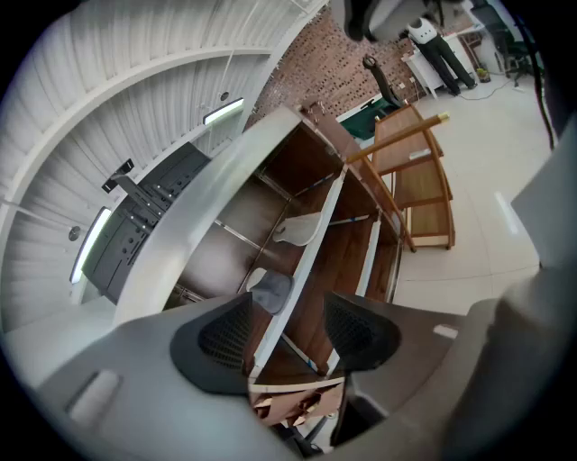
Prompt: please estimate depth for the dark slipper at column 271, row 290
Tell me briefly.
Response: The depth is 31.2 cm.

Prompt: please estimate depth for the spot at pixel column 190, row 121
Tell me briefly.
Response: The depth is 185.2 cm.

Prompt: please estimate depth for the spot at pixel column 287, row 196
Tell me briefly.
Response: The depth is 81.2 cm.

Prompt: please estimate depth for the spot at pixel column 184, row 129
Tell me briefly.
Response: The depth is 187.3 cm.

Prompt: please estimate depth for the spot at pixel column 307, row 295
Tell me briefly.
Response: The depth is 67.0 cm.

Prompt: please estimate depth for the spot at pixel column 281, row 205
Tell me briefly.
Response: The depth is 79.5 cm.

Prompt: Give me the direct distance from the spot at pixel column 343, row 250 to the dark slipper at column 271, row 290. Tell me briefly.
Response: Around 46.3 cm.

